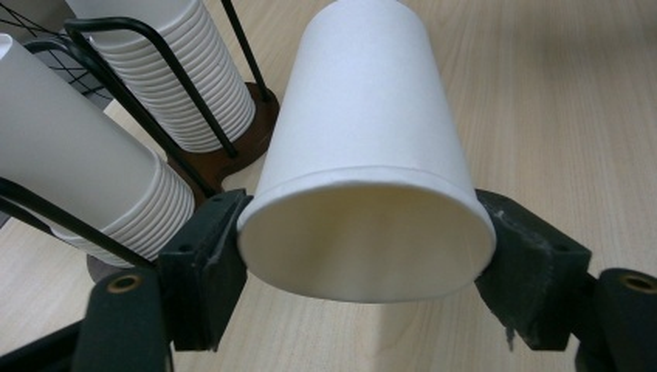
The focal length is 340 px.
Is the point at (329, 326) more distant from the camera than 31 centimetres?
No
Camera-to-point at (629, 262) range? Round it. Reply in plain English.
It's about 18 centimetres away.
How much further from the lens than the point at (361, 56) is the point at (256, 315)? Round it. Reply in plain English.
12 centimetres, approximately.
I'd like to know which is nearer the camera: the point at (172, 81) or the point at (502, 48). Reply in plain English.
Closer: the point at (172, 81)
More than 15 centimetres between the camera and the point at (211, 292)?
No
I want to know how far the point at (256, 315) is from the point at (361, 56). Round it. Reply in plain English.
Roughly 17 centimetres in a straight line.
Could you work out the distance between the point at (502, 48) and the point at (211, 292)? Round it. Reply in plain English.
Roughly 32 centimetres.
